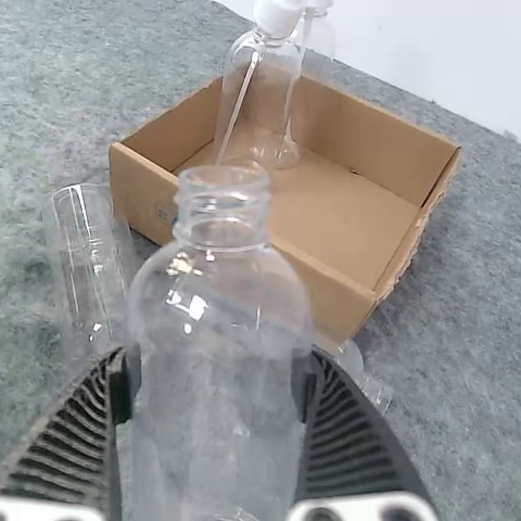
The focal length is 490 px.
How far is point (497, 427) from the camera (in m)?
0.246
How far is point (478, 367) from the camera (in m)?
0.267
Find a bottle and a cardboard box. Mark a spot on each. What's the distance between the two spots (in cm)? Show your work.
Bottle: at (264, 60), depth ≈ 26.1 cm
Cardboard box: at (353, 206), depth ≈ 33.6 cm
Difference across the image ≈ 9.5 cm
Depth difference = 33.6 - 26.1 = 7.5 cm
Distance = sqrt(difference across the image^2 + depth difference^2) = sqrt(9.5^2 + 7.5^2) = 12.1 cm
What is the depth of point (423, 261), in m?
0.312
